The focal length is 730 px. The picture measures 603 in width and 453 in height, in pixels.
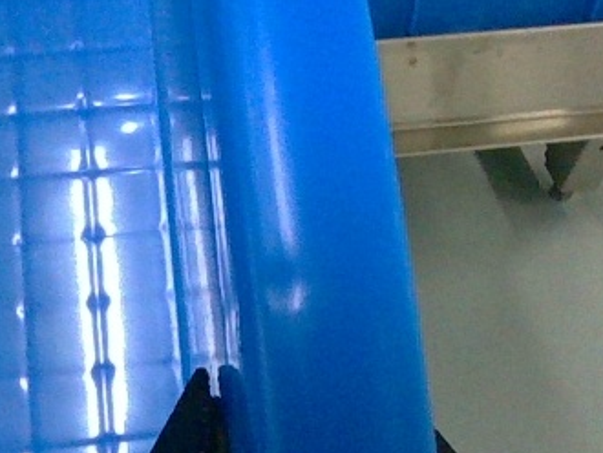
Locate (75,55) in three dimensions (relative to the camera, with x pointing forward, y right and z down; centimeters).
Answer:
(23.2, -7.3, -5.5)

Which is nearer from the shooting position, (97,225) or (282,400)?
(282,400)

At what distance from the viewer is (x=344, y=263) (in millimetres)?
69

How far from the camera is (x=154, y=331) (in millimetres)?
212

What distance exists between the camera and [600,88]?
0.576 m

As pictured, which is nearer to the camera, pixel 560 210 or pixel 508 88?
pixel 508 88

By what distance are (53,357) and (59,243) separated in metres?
0.034

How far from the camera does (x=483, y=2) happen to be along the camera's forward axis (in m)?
0.530

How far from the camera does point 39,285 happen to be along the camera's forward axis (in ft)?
0.690

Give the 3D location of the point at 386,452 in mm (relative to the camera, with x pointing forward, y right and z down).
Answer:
(67, 8, 20)

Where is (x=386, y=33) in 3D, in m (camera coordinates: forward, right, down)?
(0.525, 0.059, -0.136)

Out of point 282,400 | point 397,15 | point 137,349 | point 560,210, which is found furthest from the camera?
point 560,210

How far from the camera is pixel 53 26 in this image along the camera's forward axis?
9.17 inches

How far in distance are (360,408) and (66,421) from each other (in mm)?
155

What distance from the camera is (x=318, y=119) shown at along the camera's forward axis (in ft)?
0.235

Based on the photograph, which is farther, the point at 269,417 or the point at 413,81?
the point at 413,81

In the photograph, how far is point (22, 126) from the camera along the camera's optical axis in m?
0.223

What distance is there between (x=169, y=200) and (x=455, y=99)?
377mm

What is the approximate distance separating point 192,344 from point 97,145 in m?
0.069

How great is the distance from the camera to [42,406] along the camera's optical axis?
0.200 metres

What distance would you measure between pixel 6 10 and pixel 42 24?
0.013 m

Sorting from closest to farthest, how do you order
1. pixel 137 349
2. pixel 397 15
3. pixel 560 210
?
pixel 137 349
pixel 397 15
pixel 560 210
